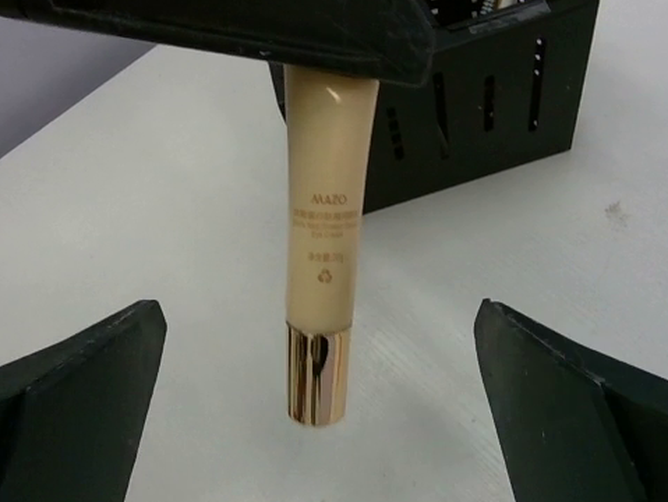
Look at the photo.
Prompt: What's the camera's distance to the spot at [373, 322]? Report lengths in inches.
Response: 14.6 inches

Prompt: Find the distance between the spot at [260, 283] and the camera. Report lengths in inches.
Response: 16.0 inches

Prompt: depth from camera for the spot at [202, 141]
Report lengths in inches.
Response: 19.7 inches

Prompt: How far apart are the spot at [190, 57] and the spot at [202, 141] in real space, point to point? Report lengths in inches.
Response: 5.1 inches

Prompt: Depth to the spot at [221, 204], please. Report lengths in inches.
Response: 17.9 inches

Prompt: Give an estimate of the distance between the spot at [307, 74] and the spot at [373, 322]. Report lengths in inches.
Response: 10.3 inches

